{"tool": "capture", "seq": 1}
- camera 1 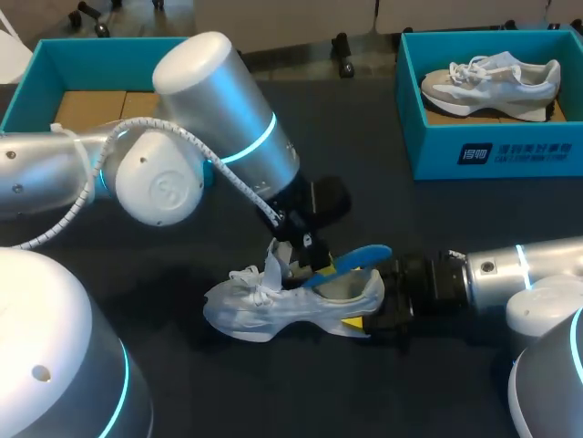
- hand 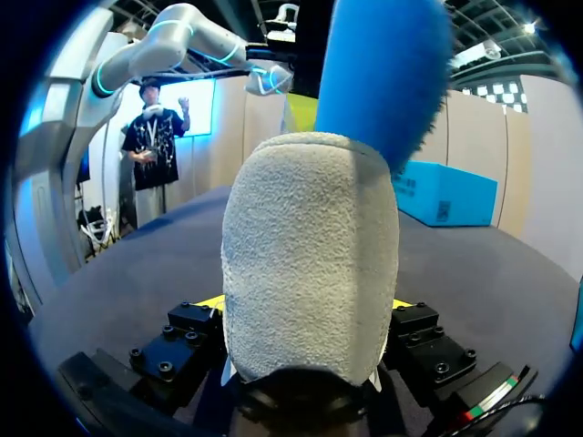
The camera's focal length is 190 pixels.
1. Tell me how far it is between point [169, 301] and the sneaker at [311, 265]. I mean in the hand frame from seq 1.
6.6 in
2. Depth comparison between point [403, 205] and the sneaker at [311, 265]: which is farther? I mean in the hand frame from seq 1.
Point [403, 205]
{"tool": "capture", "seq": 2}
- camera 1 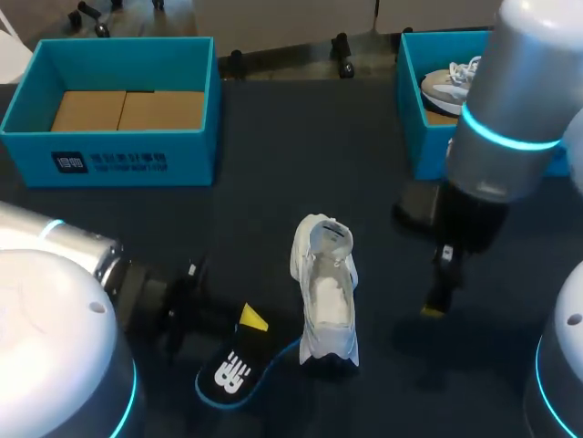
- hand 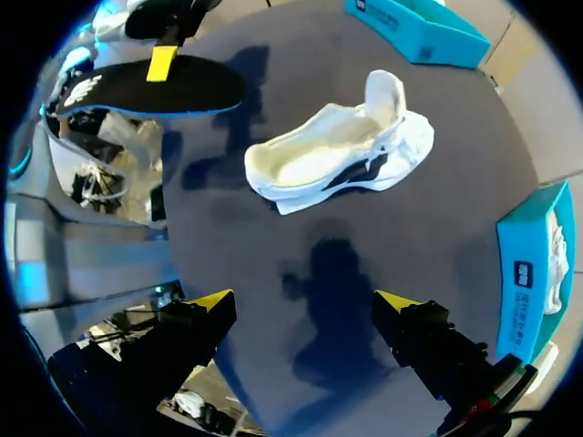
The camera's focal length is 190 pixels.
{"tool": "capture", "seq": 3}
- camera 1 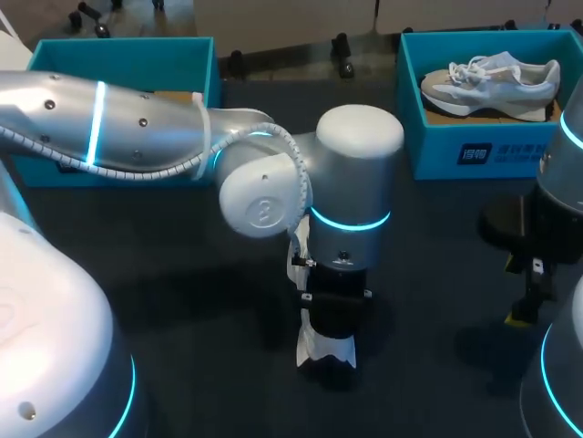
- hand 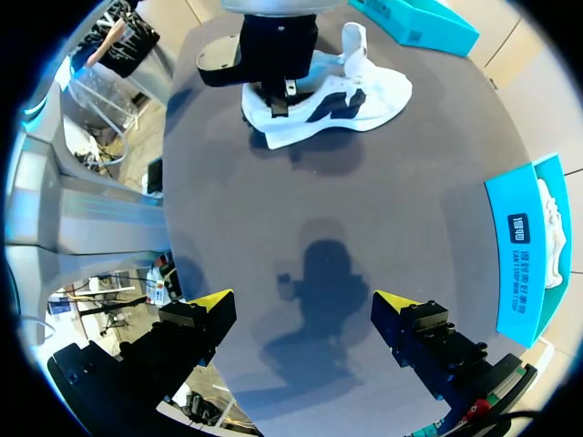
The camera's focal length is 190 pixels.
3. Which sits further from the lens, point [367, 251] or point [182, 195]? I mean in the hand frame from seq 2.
Point [182, 195]
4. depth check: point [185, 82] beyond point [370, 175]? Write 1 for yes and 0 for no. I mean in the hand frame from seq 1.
1
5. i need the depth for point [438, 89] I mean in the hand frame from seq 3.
10.7 in
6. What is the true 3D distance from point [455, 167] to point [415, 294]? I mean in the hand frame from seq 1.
80.1 in
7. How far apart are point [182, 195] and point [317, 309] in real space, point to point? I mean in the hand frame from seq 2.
13.2 in
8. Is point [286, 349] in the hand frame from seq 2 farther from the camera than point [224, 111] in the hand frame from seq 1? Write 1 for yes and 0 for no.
0
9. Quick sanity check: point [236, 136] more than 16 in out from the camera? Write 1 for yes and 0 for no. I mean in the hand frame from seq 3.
0
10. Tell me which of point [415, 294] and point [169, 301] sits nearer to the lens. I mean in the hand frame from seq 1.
Point [169, 301]
